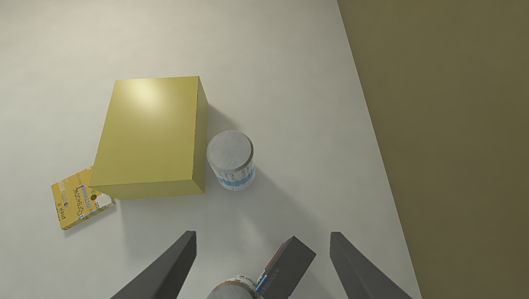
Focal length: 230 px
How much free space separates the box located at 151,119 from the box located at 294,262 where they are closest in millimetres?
168

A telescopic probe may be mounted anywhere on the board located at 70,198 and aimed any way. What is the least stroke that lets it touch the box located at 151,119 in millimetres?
8

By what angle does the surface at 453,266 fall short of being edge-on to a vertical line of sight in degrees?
0

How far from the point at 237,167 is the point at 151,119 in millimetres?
185

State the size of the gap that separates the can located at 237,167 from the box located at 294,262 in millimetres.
119

